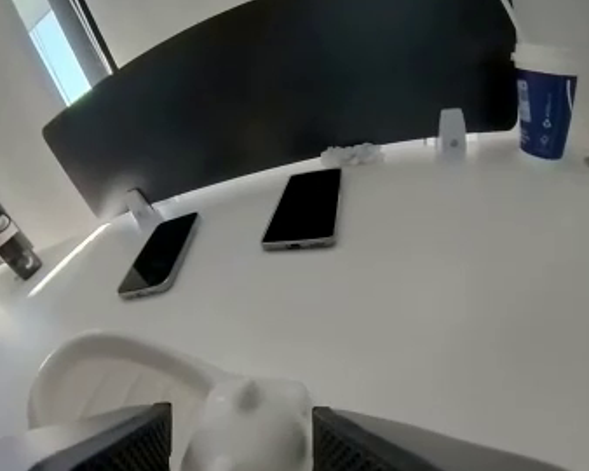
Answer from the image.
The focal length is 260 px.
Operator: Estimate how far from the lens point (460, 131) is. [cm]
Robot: 36.0 centimetres
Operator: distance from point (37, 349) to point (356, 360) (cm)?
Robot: 37.4 centimetres
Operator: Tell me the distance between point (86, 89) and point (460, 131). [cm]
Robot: 85.2 centimetres
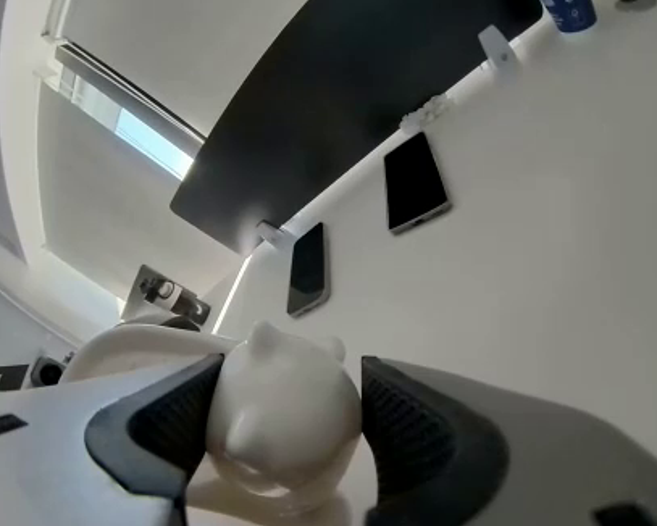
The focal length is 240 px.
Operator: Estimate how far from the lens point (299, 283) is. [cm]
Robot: 36.4 centimetres
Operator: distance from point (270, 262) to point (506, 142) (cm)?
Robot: 45.4 centimetres
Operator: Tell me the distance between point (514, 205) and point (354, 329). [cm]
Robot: 19.1 centimetres
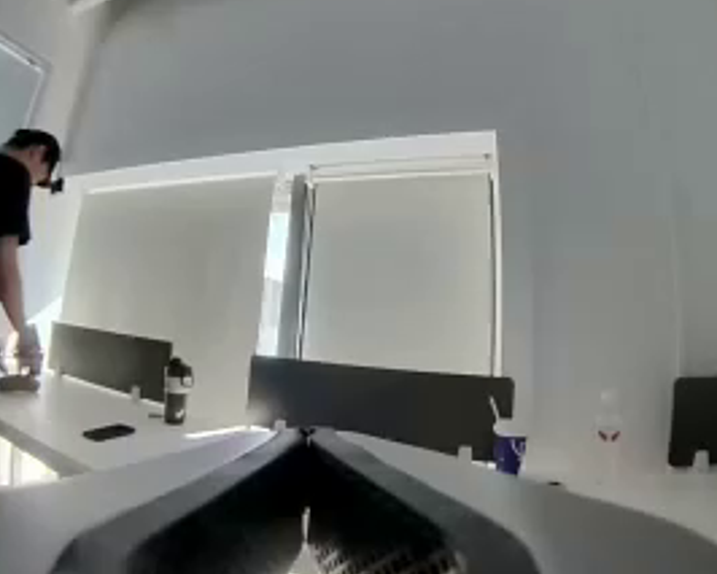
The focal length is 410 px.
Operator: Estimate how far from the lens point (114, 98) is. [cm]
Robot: 176.6 centimetres
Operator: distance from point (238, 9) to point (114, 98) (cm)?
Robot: 82.3 centimetres
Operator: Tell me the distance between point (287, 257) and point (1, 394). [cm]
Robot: 116.6 centimetres
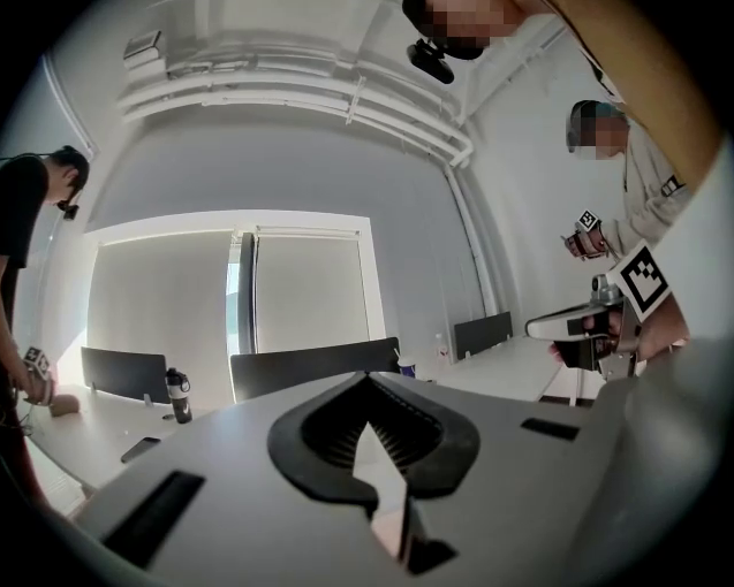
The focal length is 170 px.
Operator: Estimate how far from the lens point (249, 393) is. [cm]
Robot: 58.9 centimetres
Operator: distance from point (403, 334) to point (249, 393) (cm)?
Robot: 84.5 centimetres
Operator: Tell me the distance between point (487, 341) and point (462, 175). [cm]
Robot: 188.2 centimetres
